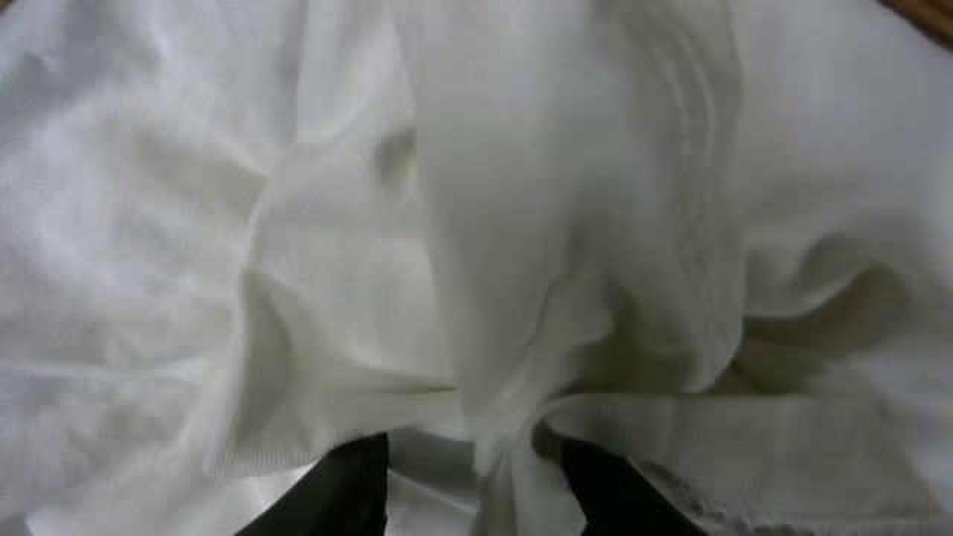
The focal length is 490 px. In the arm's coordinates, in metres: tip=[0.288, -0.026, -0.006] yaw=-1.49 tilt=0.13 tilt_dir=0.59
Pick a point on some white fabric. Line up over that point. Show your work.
White fabric: at (381, 215)
Spot straight below the gripper: (474, 427)
Error right in the image ≈ -0.018 m
Error up in the image ≈ 0.043 m
Image right, in the arm's axes = (cos(yaw), sin(yaw)) = (cos(-1.49), sin(-1.49)) = (0.081, -0.997)
Image up, in the arm's axes = (-sin(yaw), cos(yaw)) = (0.997, 0.081)
Move = error right × image right + error up × image up = -0.018 × (0.081, -0.997) + 0.043 × (0.997, 0.081) = (0.041, 0.021) m
Goal = tip + move = (0.288, -0.026) + (0.041, 0.021) = (0.329, -0.005) m
Length of the move = √(0.041² + 0.021²) = 0.046 m
Already lined up (within 0.02 m)? 0.046 ≥ 0.02, so no
